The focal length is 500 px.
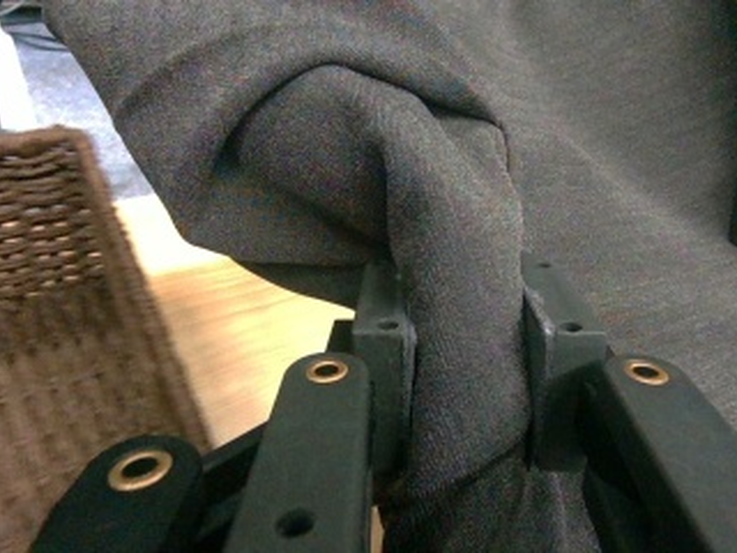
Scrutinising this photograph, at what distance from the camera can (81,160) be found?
255 millimetres

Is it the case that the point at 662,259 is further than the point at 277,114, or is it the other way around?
the point at 662,259

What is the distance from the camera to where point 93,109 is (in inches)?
57.07

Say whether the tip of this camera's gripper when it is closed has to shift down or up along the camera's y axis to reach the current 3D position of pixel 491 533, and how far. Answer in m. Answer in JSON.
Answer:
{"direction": "down", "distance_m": 0.029}

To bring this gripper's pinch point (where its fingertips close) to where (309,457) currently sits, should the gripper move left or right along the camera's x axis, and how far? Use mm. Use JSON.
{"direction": "left", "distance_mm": 26}

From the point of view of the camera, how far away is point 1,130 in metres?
1.328

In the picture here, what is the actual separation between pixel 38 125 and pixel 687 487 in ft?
5.377

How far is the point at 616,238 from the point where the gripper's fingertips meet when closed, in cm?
4.9

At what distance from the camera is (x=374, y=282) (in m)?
0.089

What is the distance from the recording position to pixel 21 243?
29.2 centimetres

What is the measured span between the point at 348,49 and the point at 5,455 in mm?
284

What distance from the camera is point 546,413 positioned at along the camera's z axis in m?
0.074

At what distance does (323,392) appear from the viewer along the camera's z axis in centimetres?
6.8

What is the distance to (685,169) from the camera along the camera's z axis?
0.139 m

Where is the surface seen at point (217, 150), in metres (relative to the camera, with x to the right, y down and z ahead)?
(-0.027, -0.023, 0.093)

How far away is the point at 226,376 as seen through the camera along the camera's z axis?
32.3 centimetres

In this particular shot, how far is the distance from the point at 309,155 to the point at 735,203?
119mm

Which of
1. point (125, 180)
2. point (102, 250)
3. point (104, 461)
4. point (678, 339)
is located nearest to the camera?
point (104, 461)

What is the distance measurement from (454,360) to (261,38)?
0.224 ft

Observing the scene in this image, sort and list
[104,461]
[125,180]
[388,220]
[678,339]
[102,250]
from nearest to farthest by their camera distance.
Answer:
[104,461] → [388,220] → [678,339] → [102,250] → [125,180]

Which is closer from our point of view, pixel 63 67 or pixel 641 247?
pixel 641 247

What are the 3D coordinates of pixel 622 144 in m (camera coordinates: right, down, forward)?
(0.075, -0.039, 0.141)

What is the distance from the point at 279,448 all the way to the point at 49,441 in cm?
27.5

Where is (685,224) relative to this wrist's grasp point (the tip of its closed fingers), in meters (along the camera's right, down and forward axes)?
(0.068, -0.022, 0.019)

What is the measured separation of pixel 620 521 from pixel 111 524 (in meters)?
0.057

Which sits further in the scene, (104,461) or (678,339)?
(678,339)

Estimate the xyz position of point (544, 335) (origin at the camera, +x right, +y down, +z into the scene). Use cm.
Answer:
(2.6, 0.9, 7.3)
